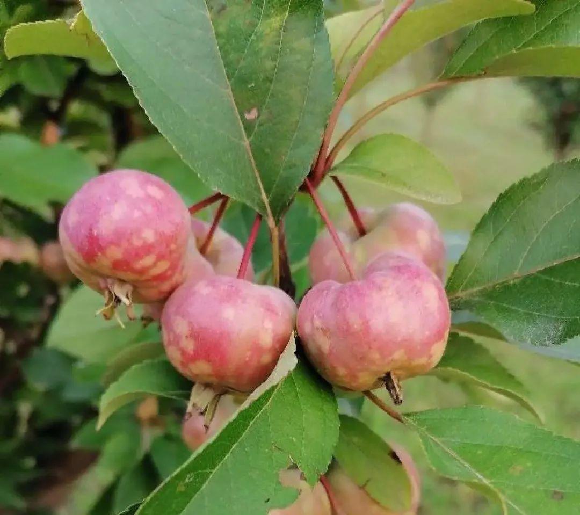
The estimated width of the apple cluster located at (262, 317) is 10 centimeters.
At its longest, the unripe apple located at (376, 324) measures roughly 4 centimeters.
